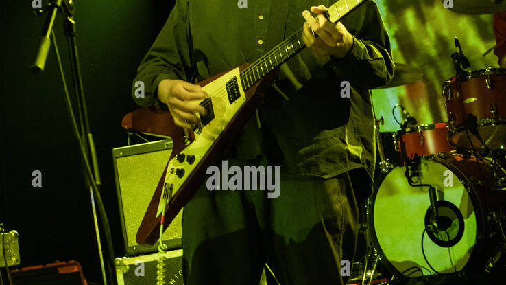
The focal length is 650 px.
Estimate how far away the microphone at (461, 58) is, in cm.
462.1
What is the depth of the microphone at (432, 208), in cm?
469.9
